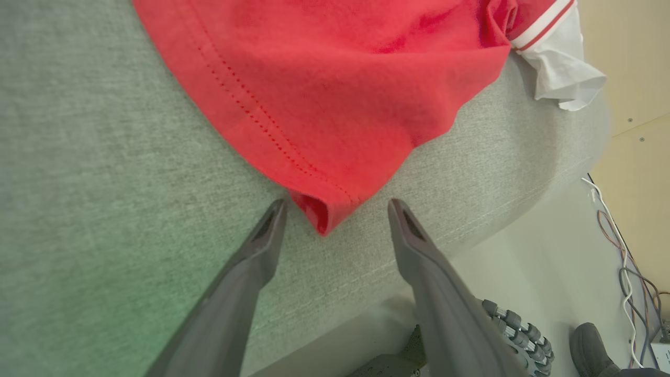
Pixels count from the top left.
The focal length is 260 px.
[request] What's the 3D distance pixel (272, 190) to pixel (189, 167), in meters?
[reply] 0.034
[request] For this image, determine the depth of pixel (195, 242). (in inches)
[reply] 3.9
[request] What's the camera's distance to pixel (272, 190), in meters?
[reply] 0.112
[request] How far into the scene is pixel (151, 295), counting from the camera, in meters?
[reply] 0.090
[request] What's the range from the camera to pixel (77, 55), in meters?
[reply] 0.083
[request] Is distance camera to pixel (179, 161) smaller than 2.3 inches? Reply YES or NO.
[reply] NO
